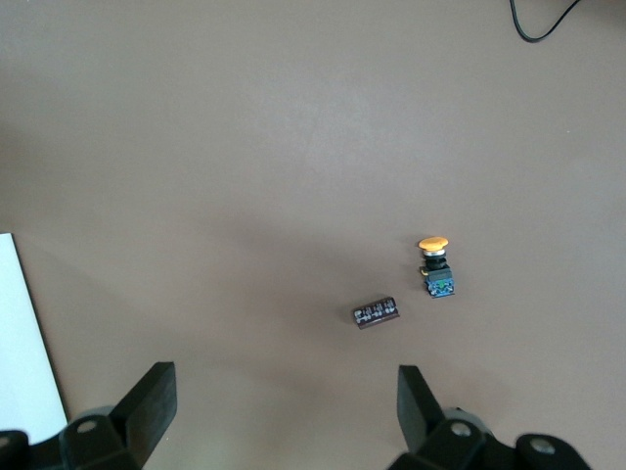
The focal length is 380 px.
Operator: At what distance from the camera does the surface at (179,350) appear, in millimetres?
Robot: 591 millimetres
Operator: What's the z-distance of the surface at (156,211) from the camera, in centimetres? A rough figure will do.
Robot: 56 centimetres
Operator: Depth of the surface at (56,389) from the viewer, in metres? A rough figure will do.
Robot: 0.60 metres
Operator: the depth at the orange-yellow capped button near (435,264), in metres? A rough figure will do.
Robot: 0.52 metres
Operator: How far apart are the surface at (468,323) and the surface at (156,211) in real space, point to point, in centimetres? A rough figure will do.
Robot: 49 centimetres
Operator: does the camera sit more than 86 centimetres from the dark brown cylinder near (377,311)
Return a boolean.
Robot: false
